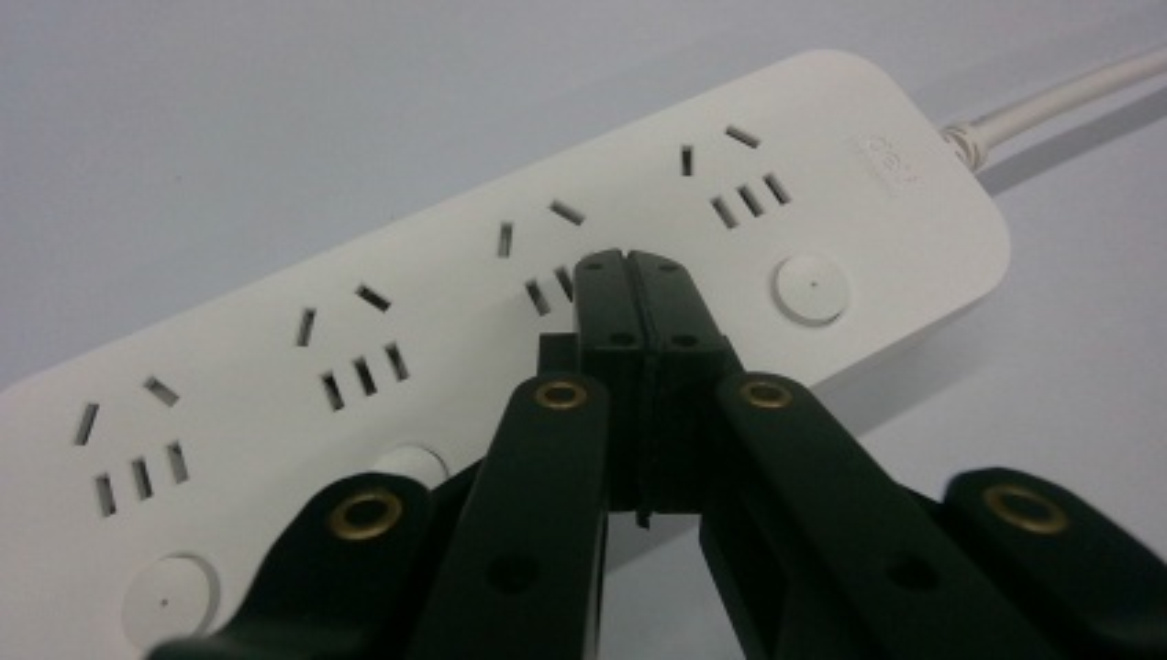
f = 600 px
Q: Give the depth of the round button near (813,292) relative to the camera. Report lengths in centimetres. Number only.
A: 11.3
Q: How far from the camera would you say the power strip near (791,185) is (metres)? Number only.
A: 0.123
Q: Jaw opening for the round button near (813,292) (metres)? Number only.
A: 0.014
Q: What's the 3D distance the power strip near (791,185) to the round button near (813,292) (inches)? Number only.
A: 1.0
